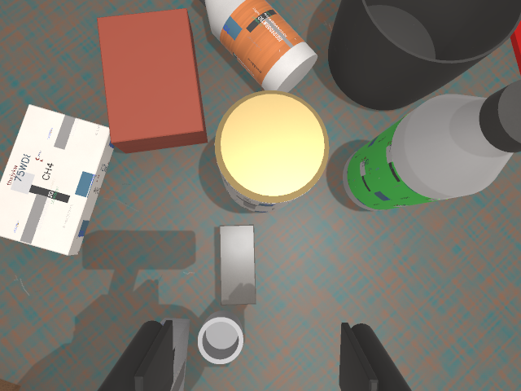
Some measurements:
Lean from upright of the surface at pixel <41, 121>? about 90 deg
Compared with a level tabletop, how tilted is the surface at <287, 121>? about 0 deg
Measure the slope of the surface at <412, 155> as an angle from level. about 65 deg
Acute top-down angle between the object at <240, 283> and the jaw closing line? about 88 deg
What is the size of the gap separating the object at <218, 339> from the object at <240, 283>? about 0.01 m
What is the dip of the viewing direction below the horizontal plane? about 83 deg
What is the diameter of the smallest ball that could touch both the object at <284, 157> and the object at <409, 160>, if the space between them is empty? about 0.04 m
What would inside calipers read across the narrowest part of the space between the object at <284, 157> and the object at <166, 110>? about 0.02 m
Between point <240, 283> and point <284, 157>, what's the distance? about 0.12 m
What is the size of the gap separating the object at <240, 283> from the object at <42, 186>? about 0.11 m
